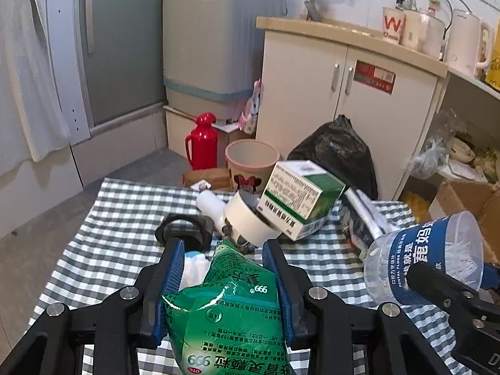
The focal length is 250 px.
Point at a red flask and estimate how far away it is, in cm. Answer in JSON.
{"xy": [203, 142], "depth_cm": 107.0}
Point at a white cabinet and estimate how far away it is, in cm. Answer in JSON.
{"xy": [347, 92], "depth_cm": 78.4}
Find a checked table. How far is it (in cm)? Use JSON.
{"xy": [117, 229], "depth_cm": 34.9}
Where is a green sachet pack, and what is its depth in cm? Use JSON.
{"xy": [236, 332], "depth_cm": 7.1}
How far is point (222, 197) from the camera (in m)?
0.413
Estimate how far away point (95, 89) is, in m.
1.049
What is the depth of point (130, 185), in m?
0.409
